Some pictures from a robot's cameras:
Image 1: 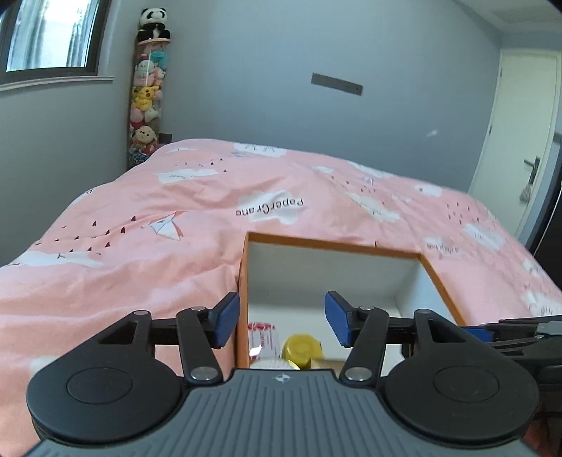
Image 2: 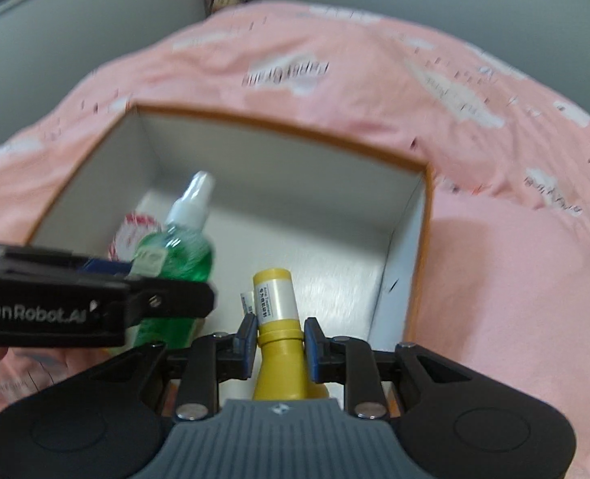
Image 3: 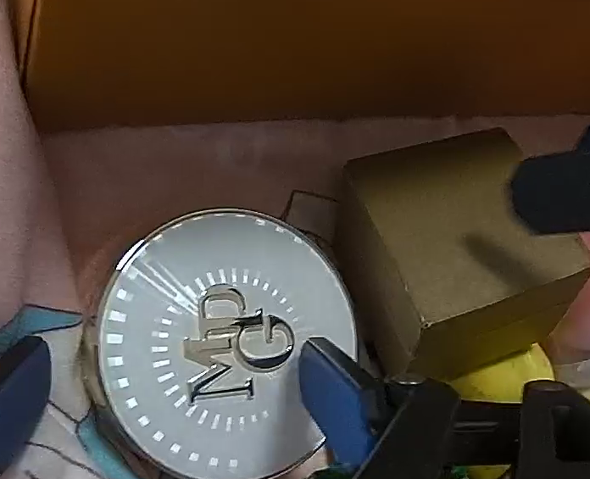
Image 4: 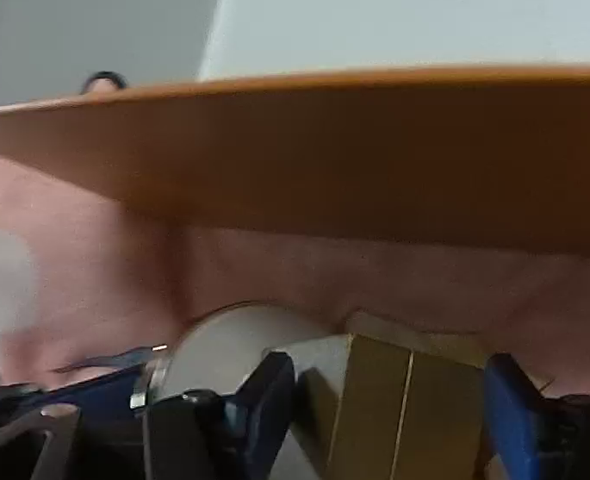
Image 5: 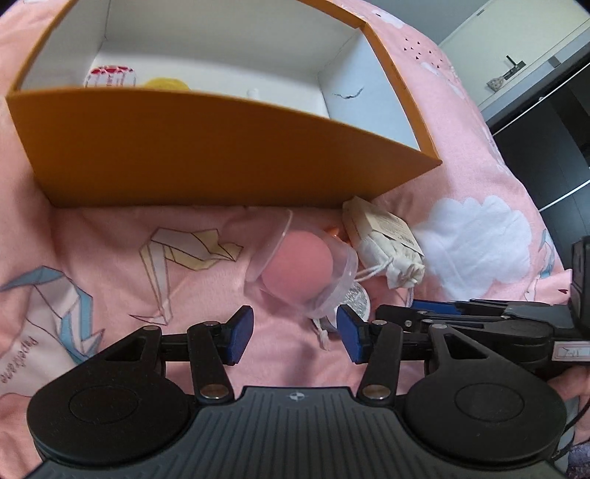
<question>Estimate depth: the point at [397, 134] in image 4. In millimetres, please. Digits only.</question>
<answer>114</answer>
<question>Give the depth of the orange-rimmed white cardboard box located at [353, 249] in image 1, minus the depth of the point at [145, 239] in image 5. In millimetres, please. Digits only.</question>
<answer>222</answer>
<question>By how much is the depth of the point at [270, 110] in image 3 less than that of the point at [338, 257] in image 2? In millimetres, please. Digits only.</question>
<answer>131</answer>
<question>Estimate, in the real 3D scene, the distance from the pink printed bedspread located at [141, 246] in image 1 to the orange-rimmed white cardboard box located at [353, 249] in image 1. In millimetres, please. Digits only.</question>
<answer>348</answer>
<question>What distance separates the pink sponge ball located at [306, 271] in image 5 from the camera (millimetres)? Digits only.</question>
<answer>188</answer>
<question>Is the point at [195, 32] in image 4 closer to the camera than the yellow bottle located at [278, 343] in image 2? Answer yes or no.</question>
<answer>No.</answer>
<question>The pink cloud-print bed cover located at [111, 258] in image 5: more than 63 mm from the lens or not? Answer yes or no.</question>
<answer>Yes.</answer>
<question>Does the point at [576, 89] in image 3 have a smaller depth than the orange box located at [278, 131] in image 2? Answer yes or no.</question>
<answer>Yes.</answer>
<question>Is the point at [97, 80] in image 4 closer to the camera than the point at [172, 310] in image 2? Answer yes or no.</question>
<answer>No.</answer>
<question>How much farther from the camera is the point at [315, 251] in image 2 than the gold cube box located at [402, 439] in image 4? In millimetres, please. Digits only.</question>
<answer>185</answer>
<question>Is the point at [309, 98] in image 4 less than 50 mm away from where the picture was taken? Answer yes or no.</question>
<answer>No.</answer>
